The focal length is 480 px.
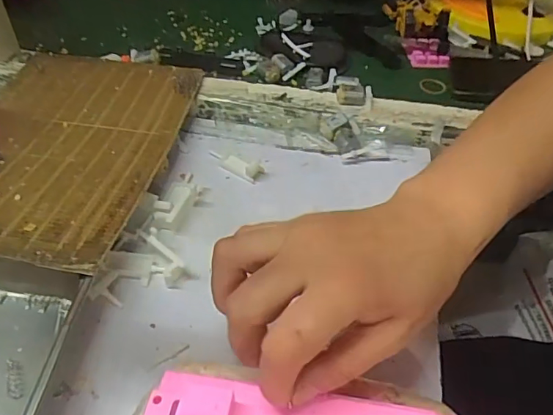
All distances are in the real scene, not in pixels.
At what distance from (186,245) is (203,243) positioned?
0.044 ft

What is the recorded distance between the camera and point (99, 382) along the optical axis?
0.988 feet

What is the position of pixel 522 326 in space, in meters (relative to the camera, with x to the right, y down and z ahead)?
(0.403, 0.195, 0.785)

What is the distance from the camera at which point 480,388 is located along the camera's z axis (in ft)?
1.424

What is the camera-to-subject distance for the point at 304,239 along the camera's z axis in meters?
0.231

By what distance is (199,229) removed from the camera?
395 mm

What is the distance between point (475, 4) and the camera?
26.04 inches

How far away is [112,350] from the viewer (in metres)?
0.317

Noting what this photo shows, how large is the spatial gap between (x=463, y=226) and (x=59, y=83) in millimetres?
422

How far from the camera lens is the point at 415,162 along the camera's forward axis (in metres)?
0.462

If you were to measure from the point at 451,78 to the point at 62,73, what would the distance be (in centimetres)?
43.0

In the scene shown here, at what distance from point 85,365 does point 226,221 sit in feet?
0.500

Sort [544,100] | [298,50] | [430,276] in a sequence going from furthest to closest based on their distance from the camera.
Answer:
[298,50], [544,100], [430,276]

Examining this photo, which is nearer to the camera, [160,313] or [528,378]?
[160,313]

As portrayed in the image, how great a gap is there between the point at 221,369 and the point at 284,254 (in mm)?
90

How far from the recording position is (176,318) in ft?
1.101

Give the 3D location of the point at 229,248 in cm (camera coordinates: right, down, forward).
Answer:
(-2.3, 2.0, 23.3)

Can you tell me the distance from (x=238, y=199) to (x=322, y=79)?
0.665ft

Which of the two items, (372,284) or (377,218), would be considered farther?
(377,218)

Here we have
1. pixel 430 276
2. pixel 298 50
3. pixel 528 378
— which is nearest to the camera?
pixel 430 276

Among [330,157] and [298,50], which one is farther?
[298,50]

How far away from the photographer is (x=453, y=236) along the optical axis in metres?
0.243

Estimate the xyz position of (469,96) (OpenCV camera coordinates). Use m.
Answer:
(0.212, -0.122, 0.528)
